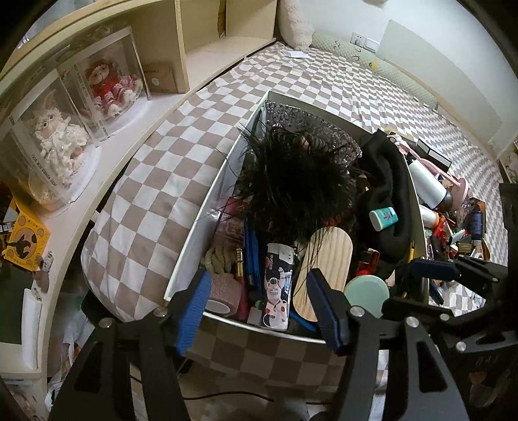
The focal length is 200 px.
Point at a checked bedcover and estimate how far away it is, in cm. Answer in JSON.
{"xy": [146, 181], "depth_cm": 29.0}
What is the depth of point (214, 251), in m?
0.20
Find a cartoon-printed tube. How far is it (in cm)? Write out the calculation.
Pixel: (277, 285)
Opposite edges: (263, 285), (290, 288)
Span in pixels = sqrt((290 - 263)**2 + (288 - 285)**2) = 27 px
True span ~ 2.4 cm
Distance from the camera = focal length * true span / span in pixels = 200 * 2.4 / 27 = 17.8 cm
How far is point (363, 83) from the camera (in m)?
0.63
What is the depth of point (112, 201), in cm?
27.0
